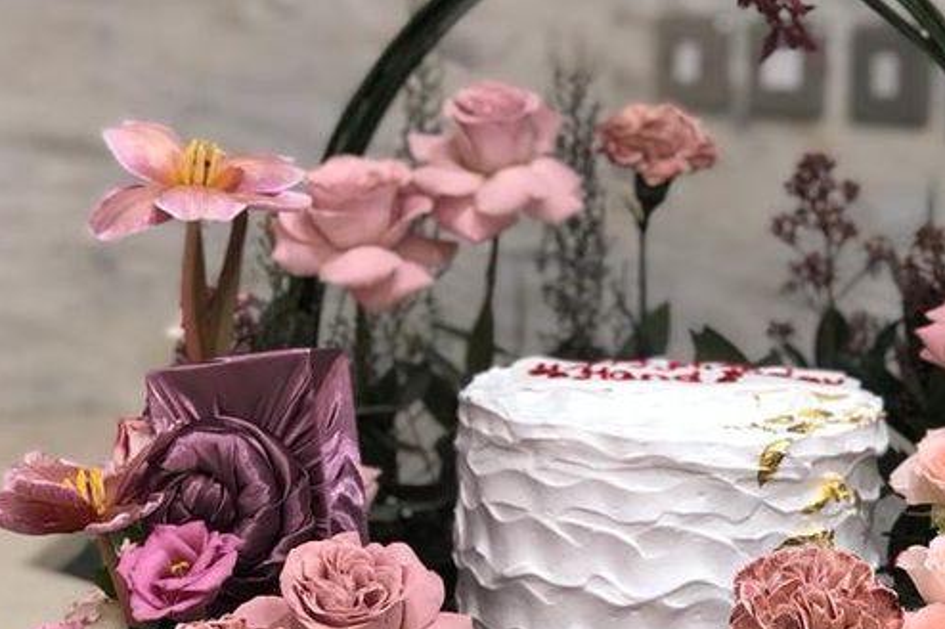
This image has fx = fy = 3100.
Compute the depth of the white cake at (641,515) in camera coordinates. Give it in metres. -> 1.153
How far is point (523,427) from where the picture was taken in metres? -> 1.170
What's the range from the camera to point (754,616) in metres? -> 1.036
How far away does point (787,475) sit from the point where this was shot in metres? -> 1.165
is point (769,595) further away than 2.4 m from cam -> No.
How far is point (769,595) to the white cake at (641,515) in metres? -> 0.128
